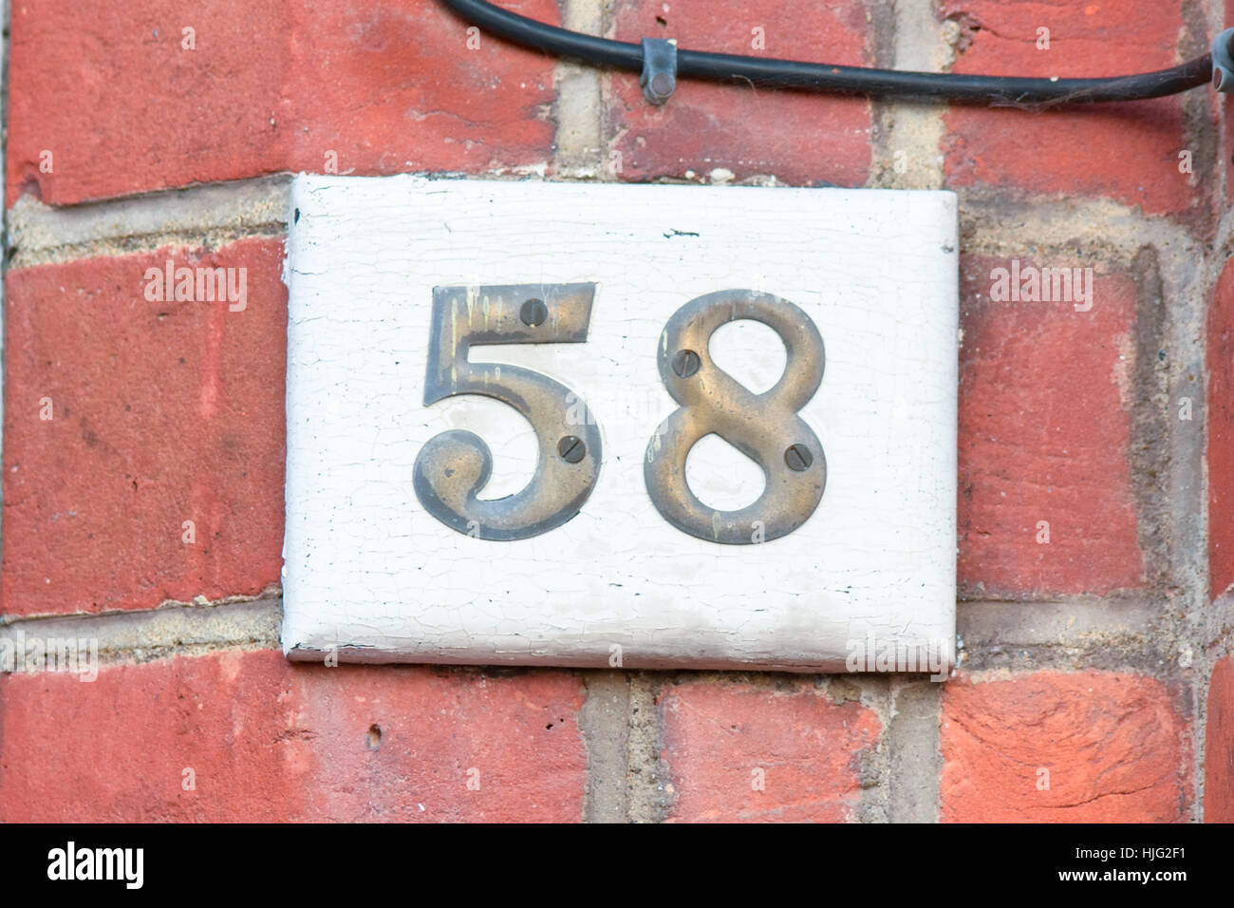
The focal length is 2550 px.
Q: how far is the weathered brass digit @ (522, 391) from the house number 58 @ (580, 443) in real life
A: 0.6 in.
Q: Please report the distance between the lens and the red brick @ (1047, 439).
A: 20.6 in.
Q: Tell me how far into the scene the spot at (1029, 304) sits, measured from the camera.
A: 20.8 in.
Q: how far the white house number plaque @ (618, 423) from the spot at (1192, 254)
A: 4.9 in.
